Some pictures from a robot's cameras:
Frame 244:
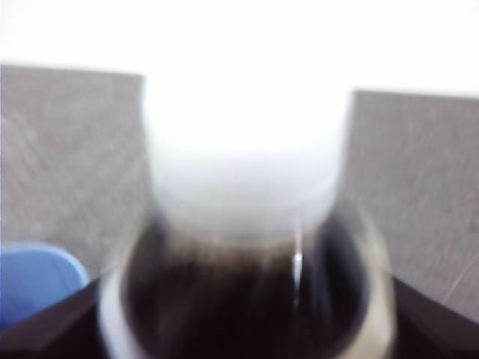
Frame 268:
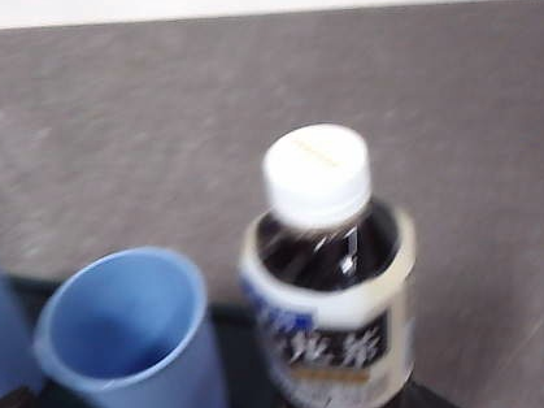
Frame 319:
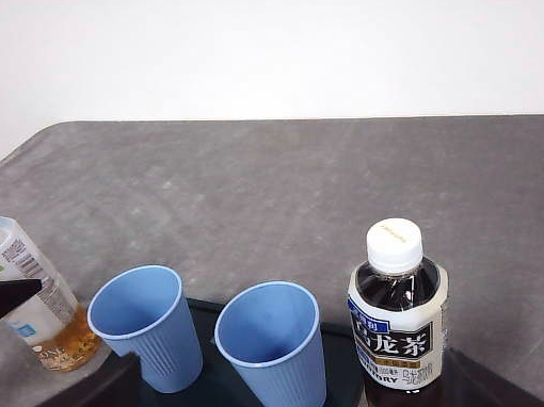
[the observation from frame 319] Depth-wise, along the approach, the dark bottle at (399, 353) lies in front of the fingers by 14 cm.
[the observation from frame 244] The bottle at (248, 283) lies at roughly 28 cm from the camera.
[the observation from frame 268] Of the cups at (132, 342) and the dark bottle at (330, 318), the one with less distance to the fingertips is the dark bottle.
